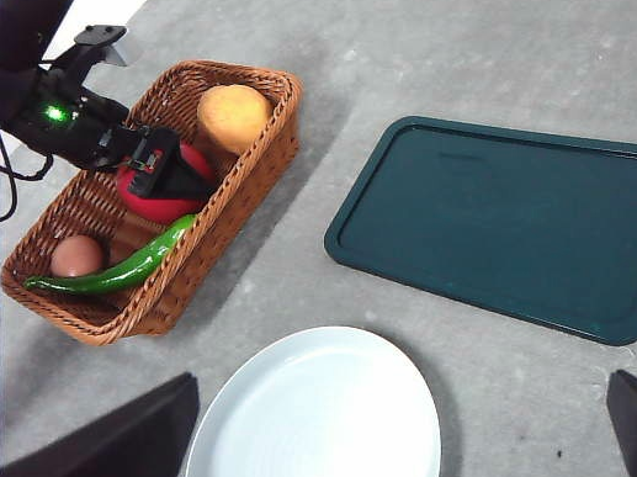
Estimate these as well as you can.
[request] If this photo were placed immediately to the right of another photo, would the green pepper seen at (115,270) be closer to the join than to this photo's outer edge?
[reply] yes
[request] Going to the green pepper seen at (115,270) and then back again, does the gripper move leftward first, in the camera's view?
[reply] yes
[request] After mirroring the image left-to-right, on which side of the gripper, left or right, would the tomato seen at (148,205) sit?
[reply] right
